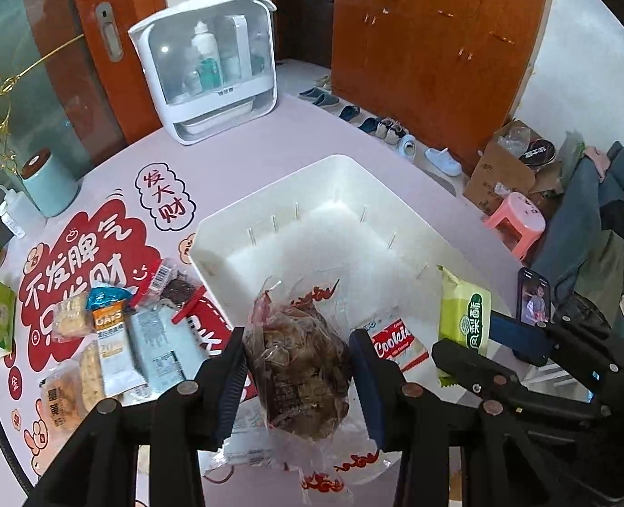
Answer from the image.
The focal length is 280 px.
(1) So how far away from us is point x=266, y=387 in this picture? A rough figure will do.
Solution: 9 cm
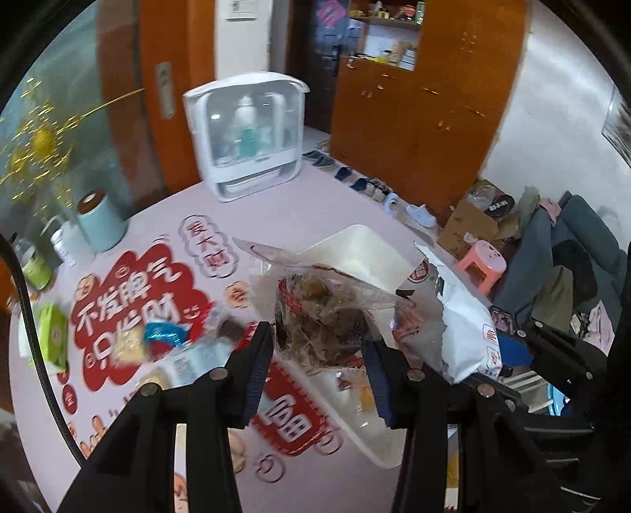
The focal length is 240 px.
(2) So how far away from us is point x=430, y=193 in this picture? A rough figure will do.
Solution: 167 cm
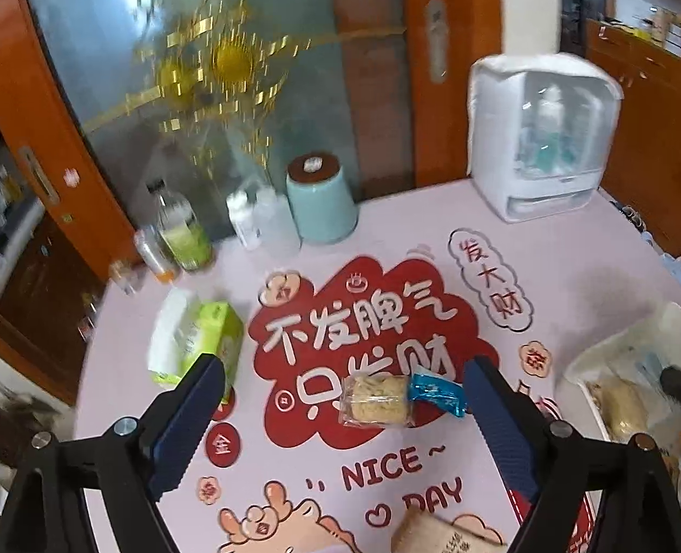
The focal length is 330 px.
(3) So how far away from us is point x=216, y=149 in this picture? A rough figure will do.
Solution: 54 cm
